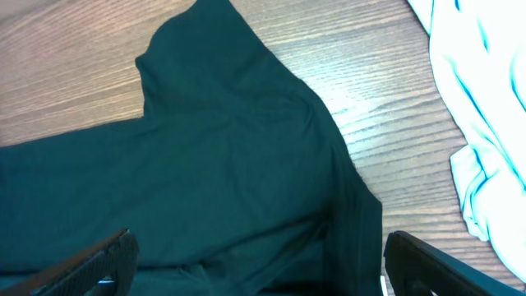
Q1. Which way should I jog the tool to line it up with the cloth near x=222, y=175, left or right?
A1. left

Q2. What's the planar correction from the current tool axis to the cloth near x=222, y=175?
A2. left: 1.9 in and down: 3.8 in

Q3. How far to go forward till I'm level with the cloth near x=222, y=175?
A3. 8.4 in

